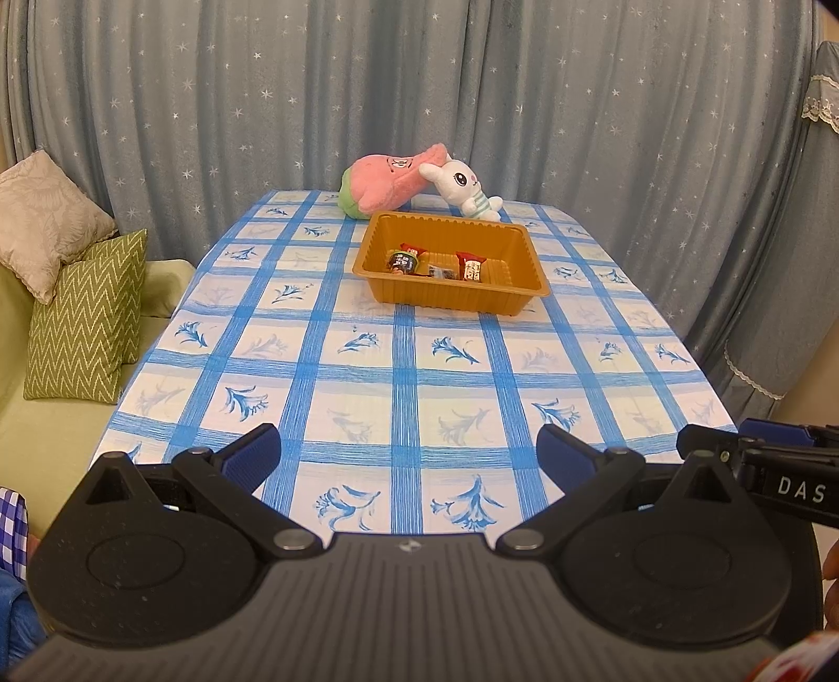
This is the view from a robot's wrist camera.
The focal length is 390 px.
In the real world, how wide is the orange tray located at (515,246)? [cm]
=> approx. 27.6cm
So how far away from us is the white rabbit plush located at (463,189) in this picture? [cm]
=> approx. 74.4cm
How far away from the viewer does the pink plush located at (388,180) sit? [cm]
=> approx. 75.4cm
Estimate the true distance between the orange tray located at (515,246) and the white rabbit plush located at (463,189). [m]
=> approx. 0.174m
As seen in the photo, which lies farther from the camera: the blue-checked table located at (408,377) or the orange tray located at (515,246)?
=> the orange tray
